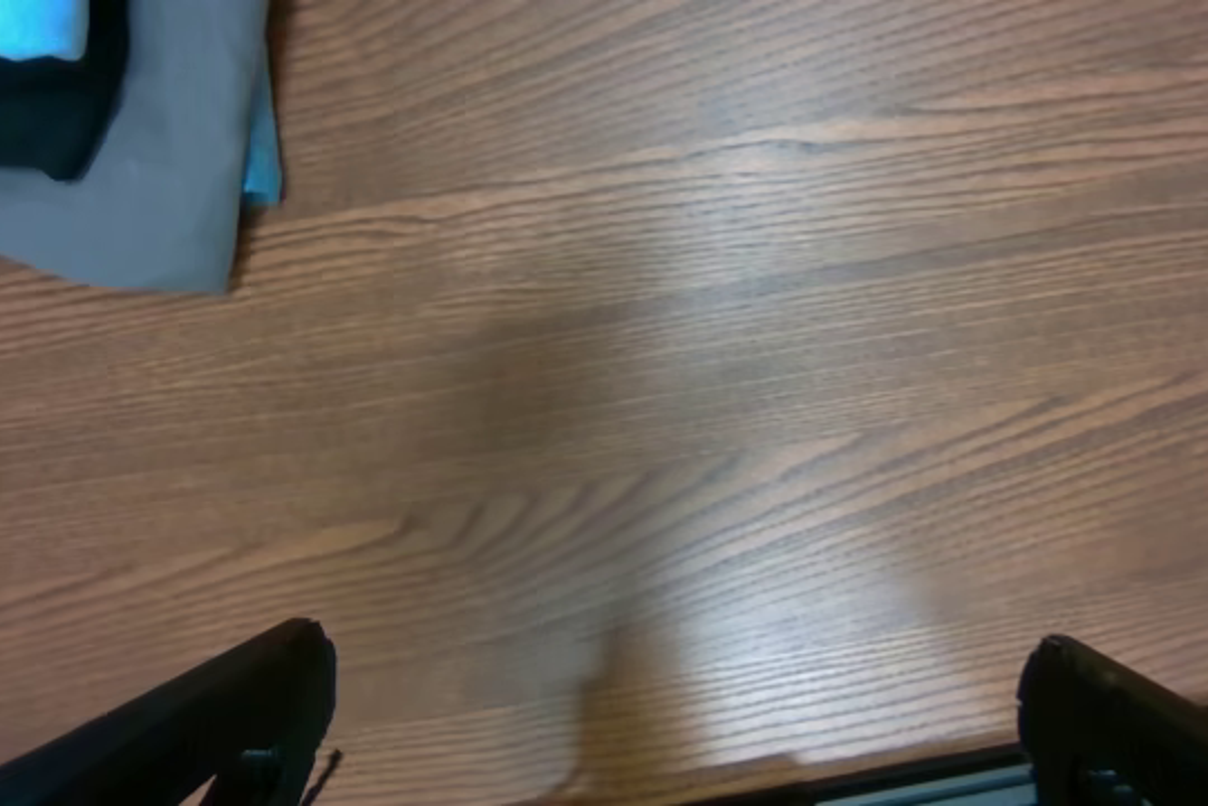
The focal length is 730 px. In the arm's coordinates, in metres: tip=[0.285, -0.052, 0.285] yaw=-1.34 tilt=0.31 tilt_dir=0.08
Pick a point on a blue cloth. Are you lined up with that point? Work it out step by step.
Blue cloth: at (32, 36)
Spot straight below the gripper: (654, 382)
Offset right in the image ≈ -0.211 m
Offset up in the image ≈ 0.131 m
Image right, in the arm's axes = (cos(yaw), sin(yaw)) = (cos(-1.34), sin(-1.34)) = (0.229, -0.973)
Image up, in the arm's axes = (-sin(yaw), cos(yaw)) = (0.973, 0.229)
Move = offset right × image right + offset up × image up = -0.211 × (0.229, -0.973) + 0.131 × (0.973, 0.229) = (0.079, 0.235) m
New position = tip + move = (0.285, -0.052) + (0.079, 0.235) = (0.364, 0.183) m
Distance to move = √(0.079² + 0.235²) = 0.248 m
Lined up (within 0.02 m)? 0.248 ≥ 0.02, so no
